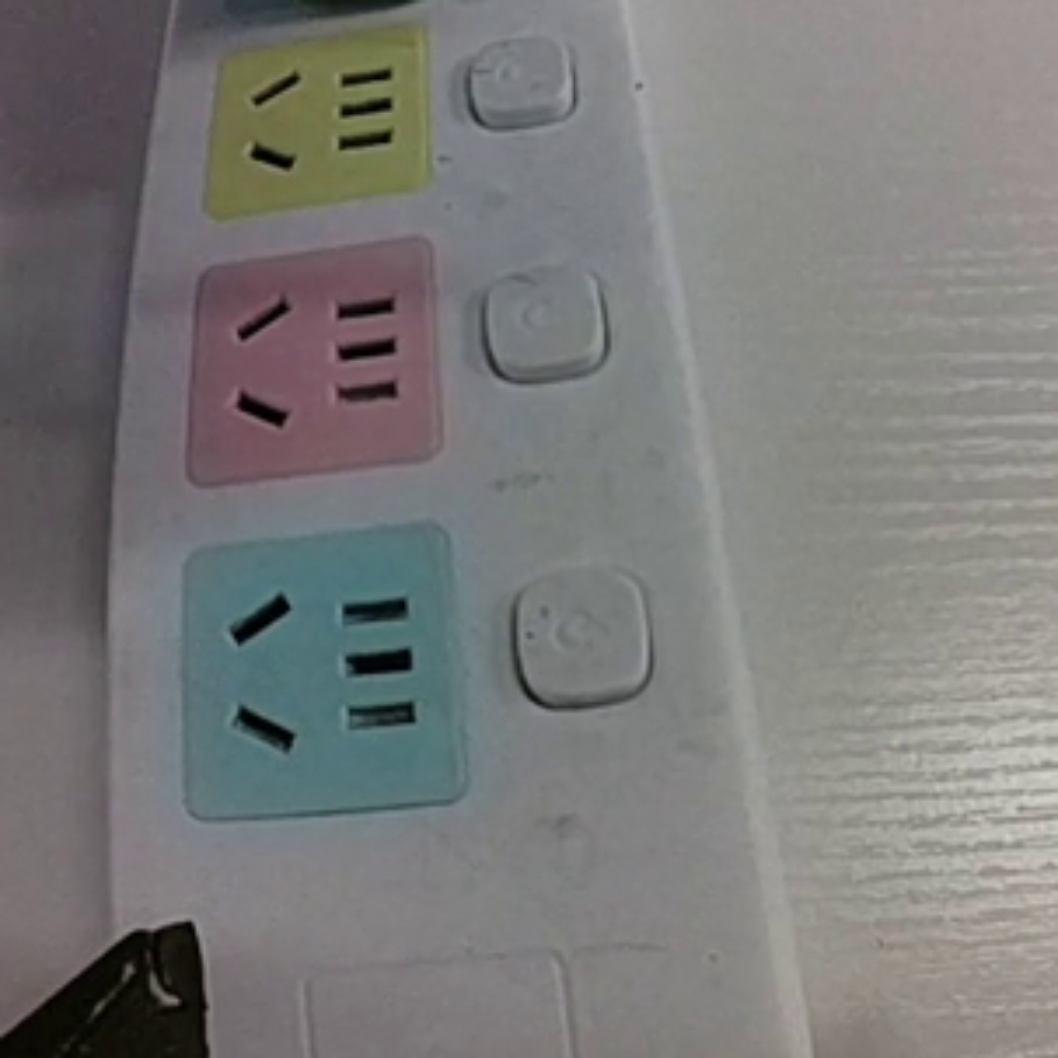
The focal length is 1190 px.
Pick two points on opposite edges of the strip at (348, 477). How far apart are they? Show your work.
Physical size ≈ 7.6 cm
Edge pixels: (112, 512), (703, 427)
Apparent size = √((703 - 112)² + (512 - 427)²) = 597 px
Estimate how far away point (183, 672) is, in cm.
13.2
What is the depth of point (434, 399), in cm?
14.7
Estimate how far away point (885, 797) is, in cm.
15.4
